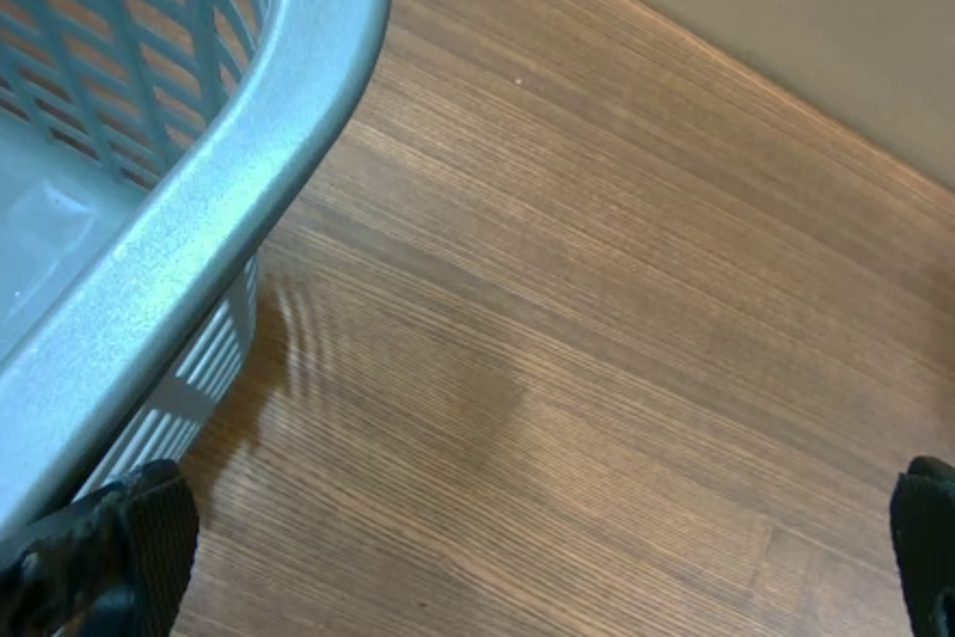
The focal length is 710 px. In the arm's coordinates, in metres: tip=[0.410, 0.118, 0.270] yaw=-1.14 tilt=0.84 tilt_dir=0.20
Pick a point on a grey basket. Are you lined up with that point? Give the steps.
Grey basket: at (57, 141)
Going straight down, the gripper lands at: (402, 504)
Gap right in the image: about -0.182 m
Gap up in the image: about 0.162 m
Image right, in the arm's axes = (cos(yaw), sin(yaw)) = (cos(-1.14), sin(-1.14)) = (0.418, -0.909)
Image up, in the arm's axes = (-sin(yaw), cos(yaw)) = (0.909, 0.418)
Move = gap right * image right + gap up * image up = -0.182 * (0.418, -0.909) + 0.162 * (0.909, 0.418) = (0.071, 0.233) m
New position = tip + move = (0.410, 0.118) + (0.071, 0.233) = (0.481, 0.351) m
Distance to move = sqrt(0.071^2 + 0.233^2) = 0.244 m
Lined up (within 0.02 m)? 0.244 >= 0.02, so no
